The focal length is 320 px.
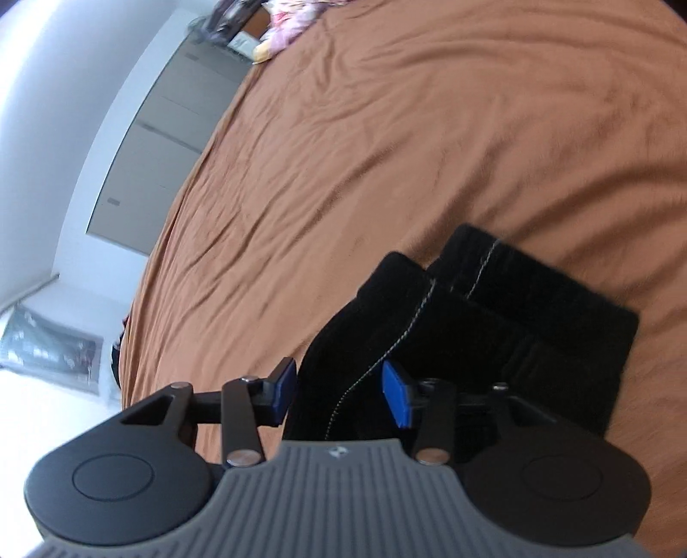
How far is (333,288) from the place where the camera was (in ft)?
0.96

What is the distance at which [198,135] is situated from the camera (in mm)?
2762

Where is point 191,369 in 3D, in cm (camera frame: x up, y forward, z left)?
(-13.1, 49.1, 25.1)

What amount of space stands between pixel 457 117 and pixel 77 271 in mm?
3785

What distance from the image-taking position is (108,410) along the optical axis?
175.1cm

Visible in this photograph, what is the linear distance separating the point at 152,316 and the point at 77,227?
283.4 cm

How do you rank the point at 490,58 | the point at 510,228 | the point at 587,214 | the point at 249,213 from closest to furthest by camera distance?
1. the point at 587,214
2. the point at 510,228
3. the point at 490,58
4. the point at 249,213

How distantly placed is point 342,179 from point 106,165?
3.26 meters

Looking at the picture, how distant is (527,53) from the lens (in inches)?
8.09

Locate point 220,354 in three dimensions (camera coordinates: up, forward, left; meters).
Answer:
(-0.088, 0.427, 0.169)

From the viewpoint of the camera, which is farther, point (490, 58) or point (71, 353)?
point (71, 353)

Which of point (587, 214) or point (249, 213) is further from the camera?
point (249, 213)

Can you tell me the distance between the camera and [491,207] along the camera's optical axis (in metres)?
0.20

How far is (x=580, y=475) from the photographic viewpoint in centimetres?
4.4

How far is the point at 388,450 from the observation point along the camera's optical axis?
0.198 ft

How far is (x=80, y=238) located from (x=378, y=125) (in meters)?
3.53

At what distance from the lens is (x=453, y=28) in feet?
0.95

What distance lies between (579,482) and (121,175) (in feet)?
11.56

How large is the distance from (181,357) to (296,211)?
36.0 cm

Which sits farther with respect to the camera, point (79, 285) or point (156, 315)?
point (79, 285)

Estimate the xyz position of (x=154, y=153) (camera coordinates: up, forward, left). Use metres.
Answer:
(1.364, 2.603, 1.844)

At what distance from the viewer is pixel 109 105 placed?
6.885ft

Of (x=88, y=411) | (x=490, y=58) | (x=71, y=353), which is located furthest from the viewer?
(x=71, y=353)
